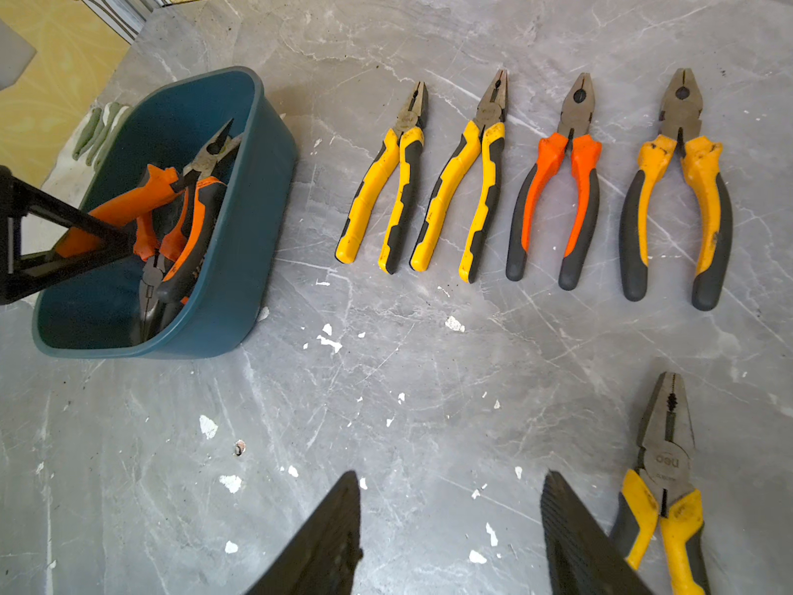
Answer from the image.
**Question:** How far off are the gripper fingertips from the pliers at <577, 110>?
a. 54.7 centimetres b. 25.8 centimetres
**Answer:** b

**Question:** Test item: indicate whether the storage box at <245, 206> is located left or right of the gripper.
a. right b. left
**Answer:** b

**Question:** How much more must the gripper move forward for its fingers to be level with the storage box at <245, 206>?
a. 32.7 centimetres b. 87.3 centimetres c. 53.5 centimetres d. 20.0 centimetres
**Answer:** d

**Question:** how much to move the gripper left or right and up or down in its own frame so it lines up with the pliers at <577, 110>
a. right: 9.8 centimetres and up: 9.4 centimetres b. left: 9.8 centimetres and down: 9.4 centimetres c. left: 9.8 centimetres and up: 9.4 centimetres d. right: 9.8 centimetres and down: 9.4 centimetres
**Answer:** a

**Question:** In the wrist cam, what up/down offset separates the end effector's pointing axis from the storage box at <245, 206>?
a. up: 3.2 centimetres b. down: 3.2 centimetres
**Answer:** a

